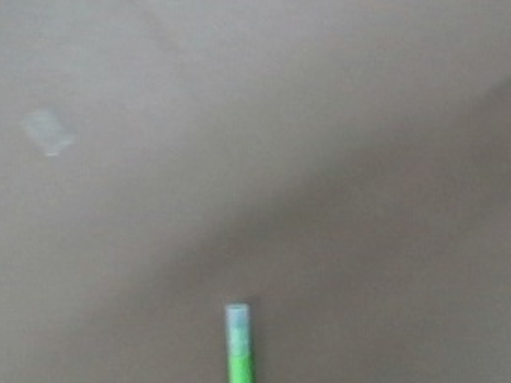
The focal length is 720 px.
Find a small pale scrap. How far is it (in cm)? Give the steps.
Position in the image: (43, 126)
Edge pixels: (30, 114), (64, 148)
Span in pixels = sqrt((64 - 30)^2 + (148 - 114)^2) = 48 px
True span ≈ 3.2 cm
Depth = focal length * true span / span in pixels = 720 * 3.2 / 48 = 48.0 cm
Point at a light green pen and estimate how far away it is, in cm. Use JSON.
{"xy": [241, 376], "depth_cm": 50.6}
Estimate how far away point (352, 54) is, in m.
0.49
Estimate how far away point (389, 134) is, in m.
0.49
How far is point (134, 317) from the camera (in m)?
0.50
